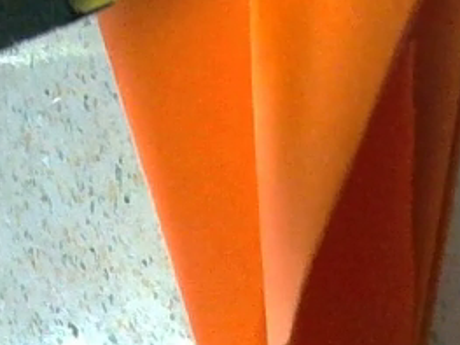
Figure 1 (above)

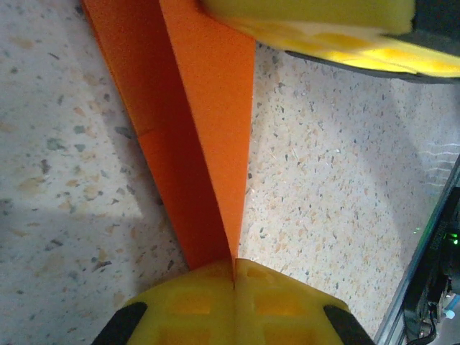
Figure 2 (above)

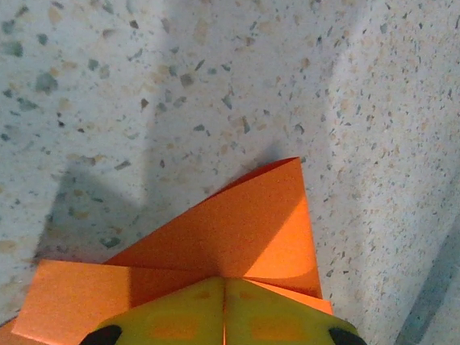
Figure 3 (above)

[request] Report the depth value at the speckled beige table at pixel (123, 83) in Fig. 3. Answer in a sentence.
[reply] The scene depth at the speckled beige table at pixel (123, 83) in Fig. 3 is 6.4 cm.
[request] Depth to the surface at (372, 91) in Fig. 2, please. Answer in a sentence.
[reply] Measured from the camera, the surface at (372, 91) in Fig. 2 is 16.6 cm away.
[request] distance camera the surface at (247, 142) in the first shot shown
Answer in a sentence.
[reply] The surface at (247, 142) in the first shot shown has a depth from the camera of 11.2 cm.
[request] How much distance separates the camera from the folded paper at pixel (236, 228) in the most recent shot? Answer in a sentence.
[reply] The camera sees the folded paper at pixel (236, 228) in the most recent shot at a depth of 8.8 cm.
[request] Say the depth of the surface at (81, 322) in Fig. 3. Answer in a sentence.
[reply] The surface at (81, 322) in Fig. 3 sits 6.6 cm from the camera.
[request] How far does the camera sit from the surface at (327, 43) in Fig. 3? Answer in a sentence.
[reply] The surface at (327, 43) in Fig. 3 has a depth from the camera of 9.9 cm.
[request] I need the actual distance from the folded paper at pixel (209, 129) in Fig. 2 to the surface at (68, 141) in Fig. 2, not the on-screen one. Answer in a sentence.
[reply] As the crow flies, the folded paper at pixel (209, 129) in Fig. 2 to the surface at (68, 141) in Fig. 2 is 3.4 cm.
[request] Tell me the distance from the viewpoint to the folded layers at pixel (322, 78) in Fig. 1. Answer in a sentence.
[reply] From where the picture was taken, the folded layers at pixel (322, 78) in Fig. 1 is about 8.7 cm away.
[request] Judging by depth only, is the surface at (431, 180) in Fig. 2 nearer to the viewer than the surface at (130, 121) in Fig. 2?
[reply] no
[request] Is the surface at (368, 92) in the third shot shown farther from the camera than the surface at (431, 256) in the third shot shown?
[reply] no
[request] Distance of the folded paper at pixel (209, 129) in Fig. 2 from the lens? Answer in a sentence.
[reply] From the lens, the folded paper at pixel (209, 129) in Fig. 2 is about 7.6 cm away.
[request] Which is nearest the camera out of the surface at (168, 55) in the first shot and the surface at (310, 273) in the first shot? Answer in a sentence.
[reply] In the depth comparison of the surface at (168, 55) in the first shot and the surface at (310, 273) in the first shot, the closer one is the surface at (310, 273) in the first shot.
